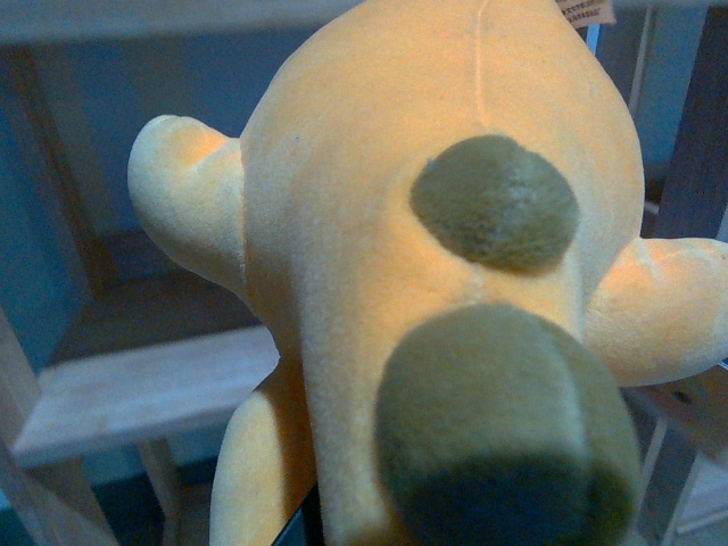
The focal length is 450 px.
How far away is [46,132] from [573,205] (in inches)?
21.74

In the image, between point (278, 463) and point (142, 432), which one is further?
point (142, 432)

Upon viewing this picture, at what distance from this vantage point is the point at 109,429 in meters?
0.319

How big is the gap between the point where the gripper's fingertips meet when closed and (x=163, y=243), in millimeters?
72

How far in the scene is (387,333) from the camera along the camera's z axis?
0.061 metres

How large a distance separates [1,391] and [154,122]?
0.993 ft

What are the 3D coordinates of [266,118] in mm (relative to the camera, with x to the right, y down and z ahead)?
(-23, -38, 108)

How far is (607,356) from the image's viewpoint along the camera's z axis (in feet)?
0.374

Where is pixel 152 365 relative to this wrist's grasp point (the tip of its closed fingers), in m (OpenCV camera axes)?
(-0.186, 0.051, 0.279)

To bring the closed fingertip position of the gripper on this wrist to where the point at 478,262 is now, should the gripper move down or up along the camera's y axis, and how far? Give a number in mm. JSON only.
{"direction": "up", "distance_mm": 25}

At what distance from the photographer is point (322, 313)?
7.0cm

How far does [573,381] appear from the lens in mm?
50

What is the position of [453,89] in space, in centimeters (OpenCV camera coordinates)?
(1.7, -3.6, 8.5)

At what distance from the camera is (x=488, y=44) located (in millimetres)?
95

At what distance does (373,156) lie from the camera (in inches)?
3.00

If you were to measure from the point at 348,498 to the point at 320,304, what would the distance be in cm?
2.8

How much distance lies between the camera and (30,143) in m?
0.441

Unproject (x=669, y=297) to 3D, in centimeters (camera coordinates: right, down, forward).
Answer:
(7.6, 0.5, 11.2)

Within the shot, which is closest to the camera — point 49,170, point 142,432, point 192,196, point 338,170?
point 338,170

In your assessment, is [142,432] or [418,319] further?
[142,432]

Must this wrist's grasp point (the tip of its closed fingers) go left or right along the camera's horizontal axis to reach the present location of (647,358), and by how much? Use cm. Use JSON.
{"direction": "right", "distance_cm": 6.4}

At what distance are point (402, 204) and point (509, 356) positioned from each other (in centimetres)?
2.6

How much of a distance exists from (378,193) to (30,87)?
1.714 feet

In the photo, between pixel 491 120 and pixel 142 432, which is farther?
pixel 142 432

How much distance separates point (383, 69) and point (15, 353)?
0.374 m

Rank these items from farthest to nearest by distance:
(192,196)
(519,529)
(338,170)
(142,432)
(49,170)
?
(49,170), (142,432), (192,196), (338,170), (519,529)

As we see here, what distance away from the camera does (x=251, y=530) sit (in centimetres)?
10.0
